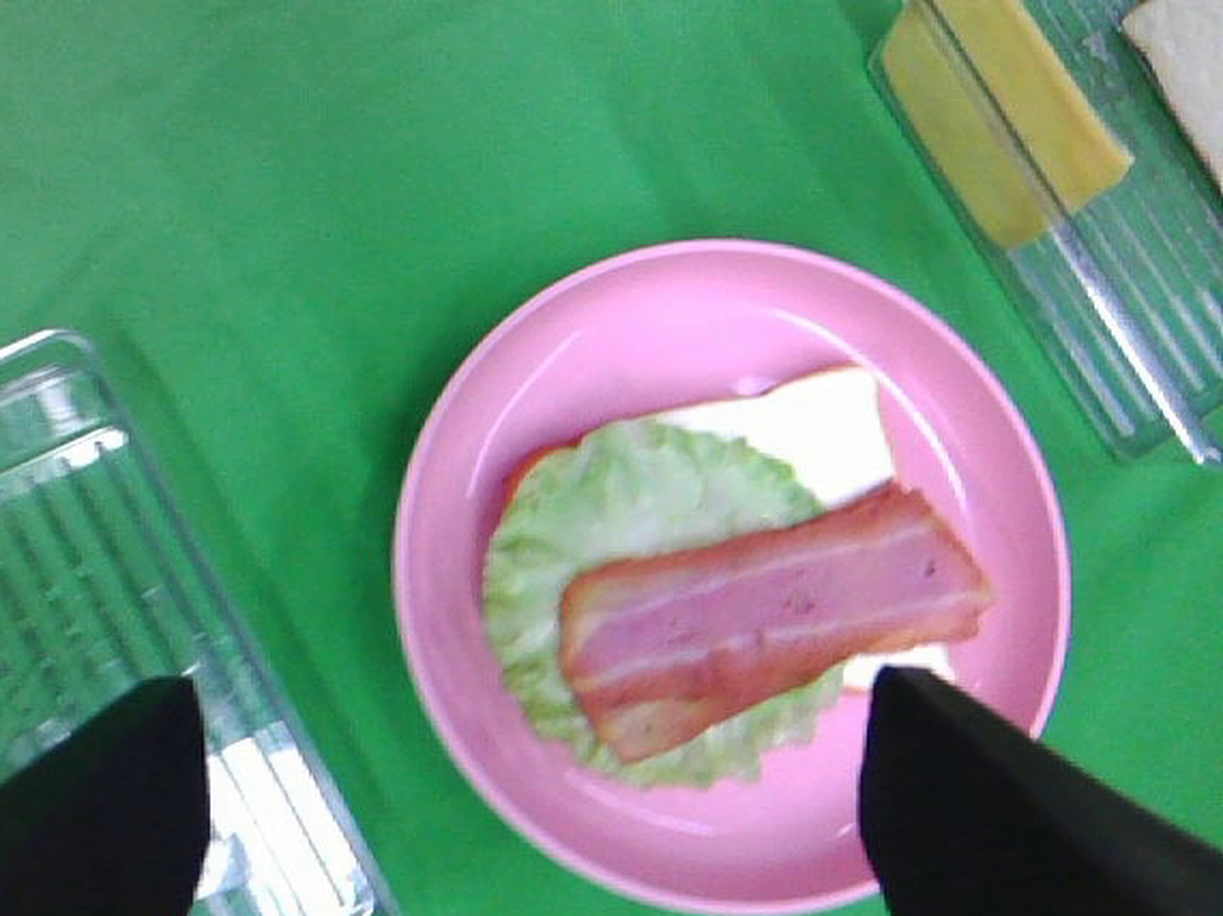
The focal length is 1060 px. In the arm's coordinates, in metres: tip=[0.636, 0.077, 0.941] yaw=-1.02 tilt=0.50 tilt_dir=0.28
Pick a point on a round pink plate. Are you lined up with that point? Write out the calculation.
Round pink plate: pixel (704, 320)
Where the gripper would land: (422, 653)
Gap right in the picture ≈ 0.090 m
Gap up in the picture ≈ 0.107 m
Picture right, in the arm's axes = (cos(yaw), sin(yaw)) = (cos(-1.02), sin(-1.02)) = (0.523, -0.852)
Picture up, in the arm's axes = (-sin(yaw), cos(yaw)) = (0.852, 0.523)
Move = gap right · picture right + gap up · picture up = 0.090 · (0.523, -0.852) + 0.107 · (0.852, 0.523) = (0.138, -0.021) m
Goal = tip + move = (0.636, 0.077) + (0.138, -0.021) = (0.774, 0.056) m
Distance to move = √(0.138² + (-0.021)²) = 0.140 m
Lined up (within 0.02 m)? 0.140 ≥ 0.02, so no
